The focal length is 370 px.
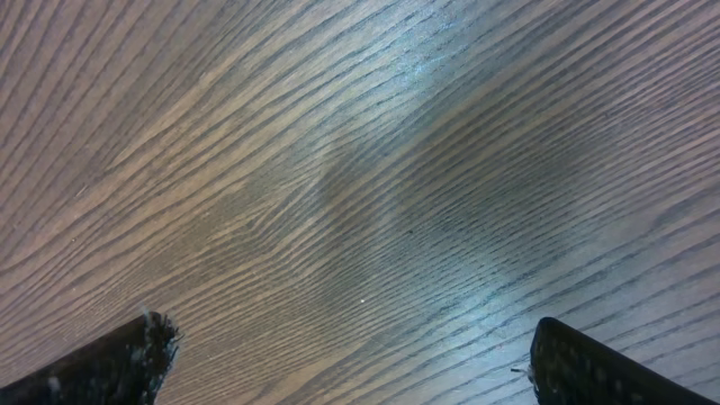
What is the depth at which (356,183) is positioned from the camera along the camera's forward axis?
181mm

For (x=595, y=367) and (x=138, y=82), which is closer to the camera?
(x=595, y=367)

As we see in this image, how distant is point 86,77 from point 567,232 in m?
0.261

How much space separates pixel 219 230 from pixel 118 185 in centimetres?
6.9

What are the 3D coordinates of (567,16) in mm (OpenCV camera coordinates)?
(83, -73, 142)

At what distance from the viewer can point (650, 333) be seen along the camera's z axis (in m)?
0.169

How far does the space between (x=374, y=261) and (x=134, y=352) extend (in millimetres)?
127

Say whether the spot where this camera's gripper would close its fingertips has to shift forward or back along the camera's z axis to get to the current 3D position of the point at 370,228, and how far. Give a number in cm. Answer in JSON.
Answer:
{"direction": "forward", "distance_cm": 9.1}

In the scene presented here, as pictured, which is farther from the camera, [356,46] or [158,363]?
[356,46]

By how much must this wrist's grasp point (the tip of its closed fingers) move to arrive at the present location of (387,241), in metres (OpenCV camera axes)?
(0.016, -0.014, 0.091)

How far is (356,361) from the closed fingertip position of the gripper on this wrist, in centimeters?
13.1

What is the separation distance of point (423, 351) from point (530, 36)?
162 mm

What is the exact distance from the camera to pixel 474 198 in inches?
6.70

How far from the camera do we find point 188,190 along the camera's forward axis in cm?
20.5

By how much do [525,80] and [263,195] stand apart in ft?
0.447

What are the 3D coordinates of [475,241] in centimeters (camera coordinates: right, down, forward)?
(5.7, 1.9, 17.6)

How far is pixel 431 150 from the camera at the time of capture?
0.552 feet

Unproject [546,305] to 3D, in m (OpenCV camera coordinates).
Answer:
(0.092, 0.051, 0.176)

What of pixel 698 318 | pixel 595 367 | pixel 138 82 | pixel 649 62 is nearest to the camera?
pixel 595 367

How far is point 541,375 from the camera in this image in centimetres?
9.1

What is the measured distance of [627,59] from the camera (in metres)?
0.141

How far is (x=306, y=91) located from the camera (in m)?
0.174

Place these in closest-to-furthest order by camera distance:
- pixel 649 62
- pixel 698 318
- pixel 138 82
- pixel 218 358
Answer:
pixel 649 62 → pixel 698 318 → pixel 138 82 → pixel 218 358

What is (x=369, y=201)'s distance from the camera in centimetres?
18.2

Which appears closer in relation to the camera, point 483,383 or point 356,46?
point 356,46

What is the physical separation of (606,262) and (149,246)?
0.815 ft

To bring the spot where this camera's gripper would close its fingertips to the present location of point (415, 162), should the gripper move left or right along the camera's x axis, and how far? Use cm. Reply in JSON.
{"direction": "right", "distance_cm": 2.8}
